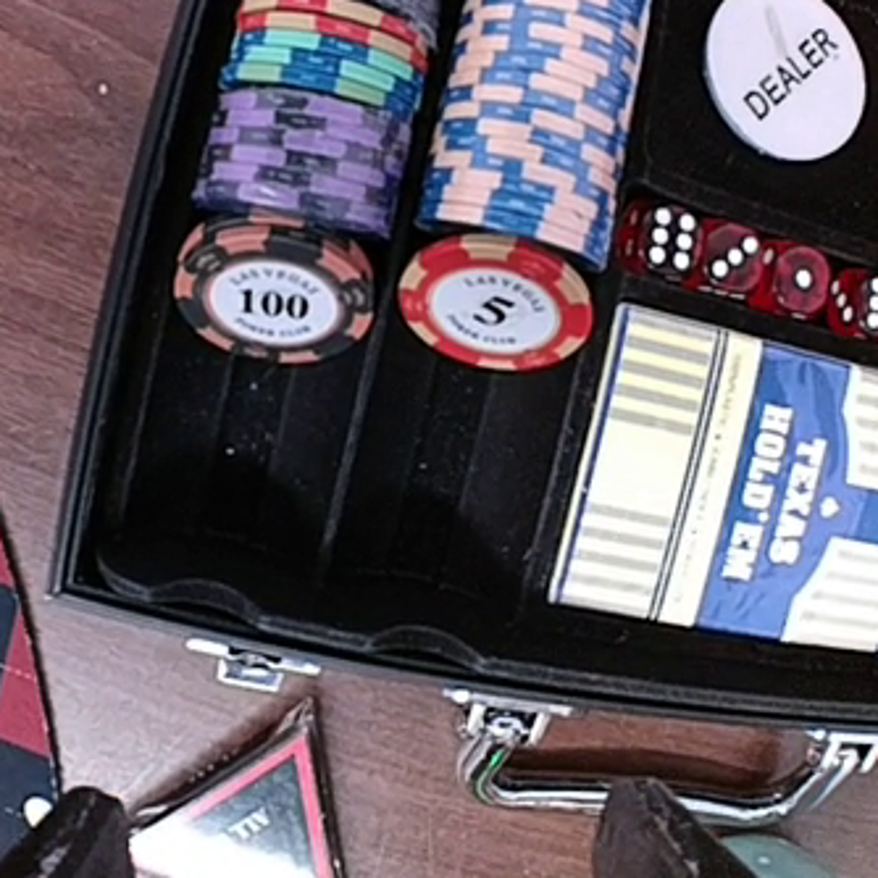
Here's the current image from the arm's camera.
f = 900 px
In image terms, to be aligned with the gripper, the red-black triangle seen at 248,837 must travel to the right.
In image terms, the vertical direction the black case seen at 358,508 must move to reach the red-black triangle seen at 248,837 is down.
